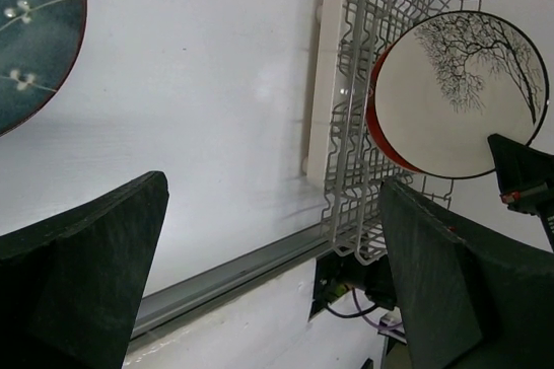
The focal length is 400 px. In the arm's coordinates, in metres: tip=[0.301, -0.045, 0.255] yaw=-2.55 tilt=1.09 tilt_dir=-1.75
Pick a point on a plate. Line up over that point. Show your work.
Plate: pixel (462, 79)
Going straight down, the gripper lands at: (17, 122)
Error right in the image ≈ 0.445 m
Error up in the image ≈ 0.024 m
Image right, in the arm's axes = (cos(yaw), sin(yaw)) = (cos(-2.55), sin(-2.55)) = (-0.830, -0.558)
Image up, in the arm's axes = (-sin(yaw), cos(yaw)) = (0.558, -0.830)
Move = error right * image right + error up * image up = 0.445 * (-0.830, -0.558) + 0.024 * (0.558, -0.830) = (-0.356, -0.268) m
Target = tip + move = (0.301, -0.045) + (-0.356, -0.268) = (-0.055, -0.313) m
Distance to move = sqrt((-0.356)^2 + (-0.268)^2) = 0.446 m
Lined up before the move (within 0.02 m)? 0.446 >= 0.02, so no
